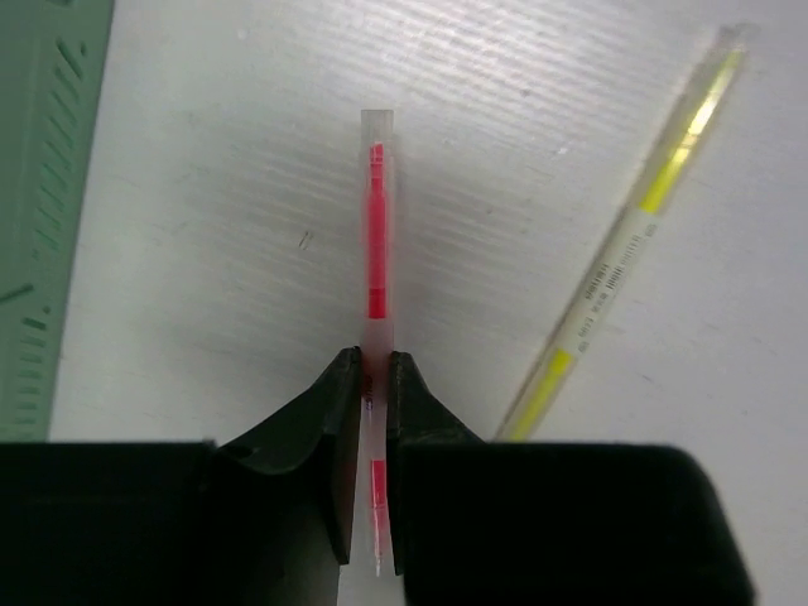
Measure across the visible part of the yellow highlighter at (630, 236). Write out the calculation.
True span ≈ 1.1 cm
Opposite edges: (613, 227), (644, 244)
Apparent span = sqrt((644 - 613)^2 + (244 - 227)^2) = 35 px
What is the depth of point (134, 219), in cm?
15.6
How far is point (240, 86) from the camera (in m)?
0.142
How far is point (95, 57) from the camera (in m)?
0.136
